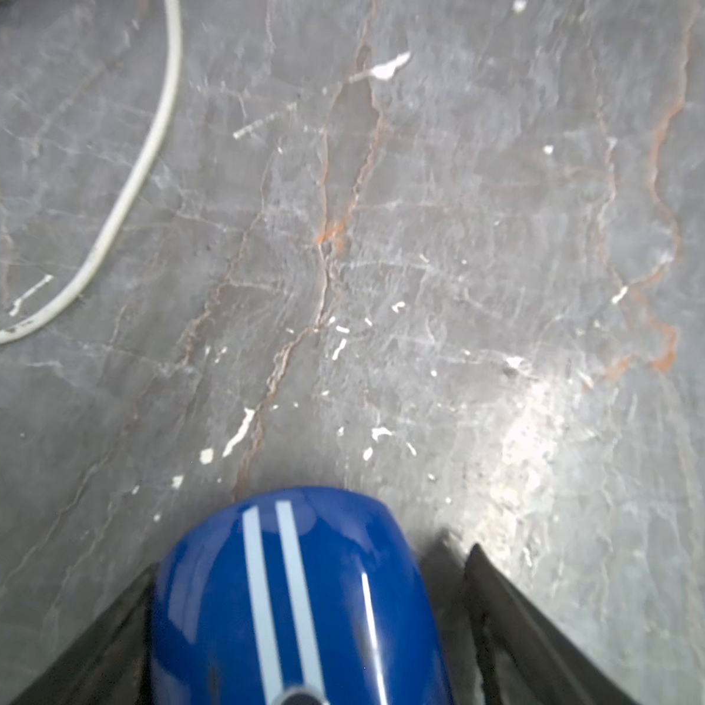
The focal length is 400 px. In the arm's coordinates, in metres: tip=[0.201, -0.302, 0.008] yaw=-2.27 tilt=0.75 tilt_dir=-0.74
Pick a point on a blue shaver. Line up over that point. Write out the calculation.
Blue shaver: pixel (294, 610)
Spot straight below the gripper: (318, 579)
Error right in the picture ≈ -0.006 m
Error up in the picture ≈ 0.000 m
Picture right, in the arm's axes = (cos(yaw), sin(yaw)) = (cos(-2.27), sin(-2.27)) = (-0.644, -0.765)
Picture up, in the arm's axes = (-sin(yaw), cos(yaw)) = (0.765, -0.644)
Move = error right × picture right + error up × picture up = -0.006 × (-0.644, -0.765) + 0.000 × (0.765, -0.644) = (0.004, 0.005) m
New position = tip + move = (0.201, -0.302) + (0.004, 0.005) = (0.205, -0.297) m
Distance to move = √(0.004² + 0.005²) = 0.006 m
Lined up to begin with (within 0.02 m)? 0.006 < 0.02, so yes
